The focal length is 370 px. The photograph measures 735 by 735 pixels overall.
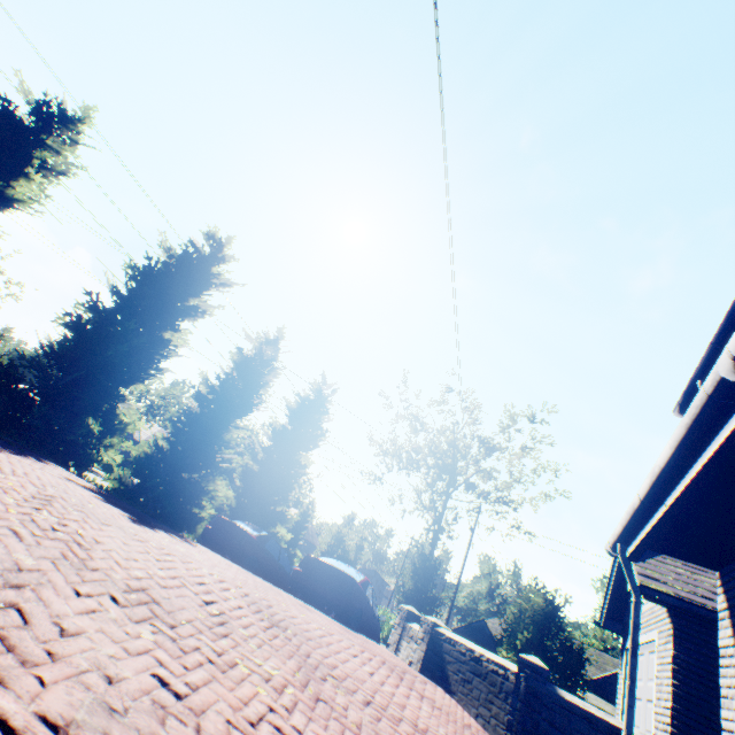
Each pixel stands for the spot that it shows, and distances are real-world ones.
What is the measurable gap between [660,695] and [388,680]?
6.11 m

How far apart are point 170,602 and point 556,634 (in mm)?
19294

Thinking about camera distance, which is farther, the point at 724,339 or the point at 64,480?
the point at 64,480

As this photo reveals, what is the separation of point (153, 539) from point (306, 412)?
17.0m

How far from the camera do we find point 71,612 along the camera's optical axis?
234 cm

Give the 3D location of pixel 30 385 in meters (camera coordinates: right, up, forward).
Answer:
(-9.46, -0.50, 10.31)

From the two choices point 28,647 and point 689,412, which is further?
point 689,412

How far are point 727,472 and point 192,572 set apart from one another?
6.34 m

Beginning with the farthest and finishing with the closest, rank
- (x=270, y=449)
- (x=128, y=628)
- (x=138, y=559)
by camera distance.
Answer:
(x=270, y=449) → (x=138, y=559) → (x=128, y=628)

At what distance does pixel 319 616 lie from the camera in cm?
734

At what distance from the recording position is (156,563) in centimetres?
437

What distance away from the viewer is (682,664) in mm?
6801

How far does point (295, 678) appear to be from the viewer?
3.35m

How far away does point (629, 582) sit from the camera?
18.0 feet

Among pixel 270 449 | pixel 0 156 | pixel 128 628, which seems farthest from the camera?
pixel 270 449

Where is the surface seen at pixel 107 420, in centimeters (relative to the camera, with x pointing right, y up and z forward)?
(-843, -173, 1191)

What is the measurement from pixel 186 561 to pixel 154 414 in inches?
2542

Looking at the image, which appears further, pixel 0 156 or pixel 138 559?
pixel 0 156

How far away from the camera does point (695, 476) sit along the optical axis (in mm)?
3709

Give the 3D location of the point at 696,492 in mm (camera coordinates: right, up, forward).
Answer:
(3494, -1323, 3902)

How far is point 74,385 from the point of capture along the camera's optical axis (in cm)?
1202

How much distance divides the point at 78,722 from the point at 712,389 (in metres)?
4.30

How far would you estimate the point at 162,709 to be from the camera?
6.40ft
